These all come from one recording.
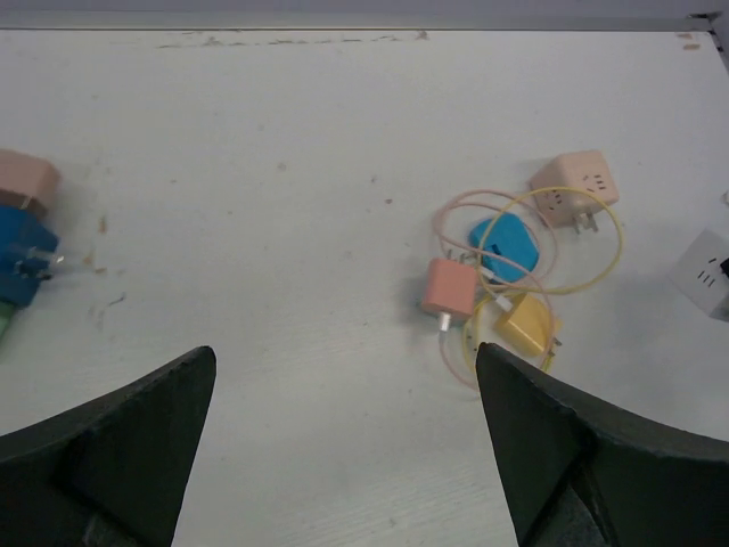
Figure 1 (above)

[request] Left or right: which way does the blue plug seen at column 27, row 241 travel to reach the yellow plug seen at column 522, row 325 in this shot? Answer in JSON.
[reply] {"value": "right"}
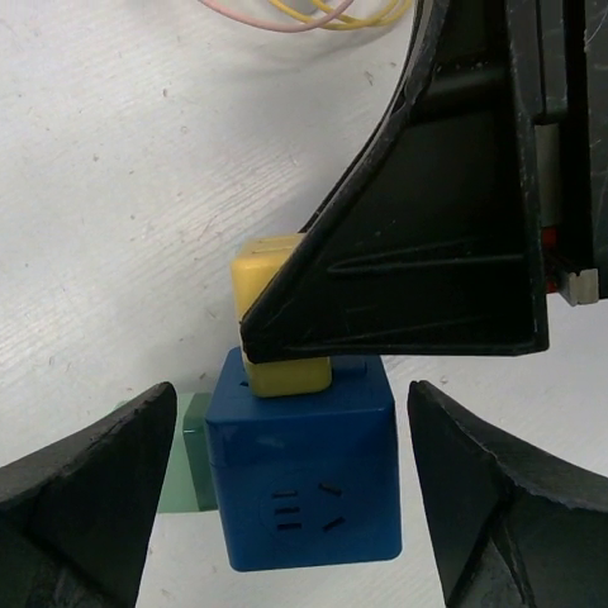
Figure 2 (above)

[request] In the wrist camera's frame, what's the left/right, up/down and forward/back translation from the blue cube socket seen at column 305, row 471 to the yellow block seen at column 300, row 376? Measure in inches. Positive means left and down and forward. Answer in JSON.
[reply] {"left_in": 0.1, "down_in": -1.0, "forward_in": 0.2}
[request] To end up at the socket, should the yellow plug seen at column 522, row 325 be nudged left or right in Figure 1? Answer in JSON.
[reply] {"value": "right"}
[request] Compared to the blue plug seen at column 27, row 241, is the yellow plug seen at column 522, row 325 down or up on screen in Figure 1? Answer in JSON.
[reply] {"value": "down"}
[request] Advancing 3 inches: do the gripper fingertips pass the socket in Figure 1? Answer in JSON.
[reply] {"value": false}
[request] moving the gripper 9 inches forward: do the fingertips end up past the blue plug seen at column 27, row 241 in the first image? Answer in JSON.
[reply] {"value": true}
